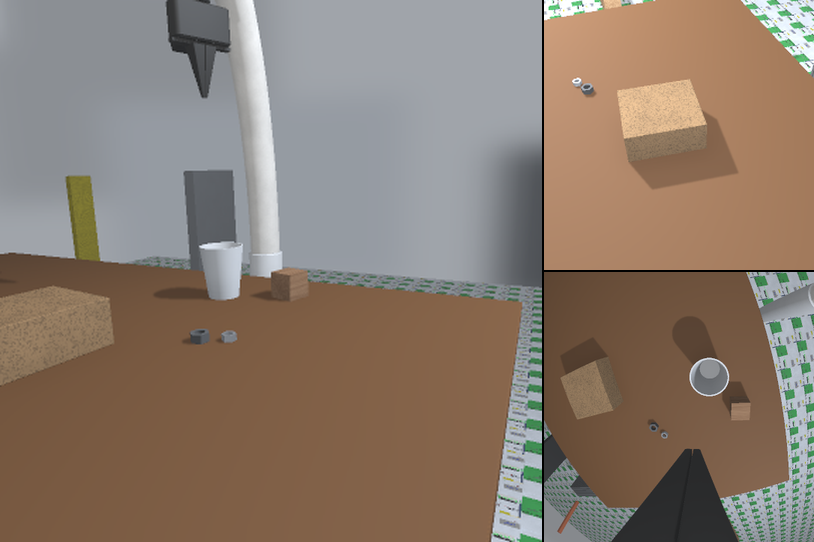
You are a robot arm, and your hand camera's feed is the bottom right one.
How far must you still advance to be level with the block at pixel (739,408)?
I'd say 12.7in.
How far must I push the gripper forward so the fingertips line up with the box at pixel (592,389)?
Still 12.0in.
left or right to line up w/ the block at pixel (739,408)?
Confirmed: right.
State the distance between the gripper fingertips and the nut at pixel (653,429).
roughly 17.5in
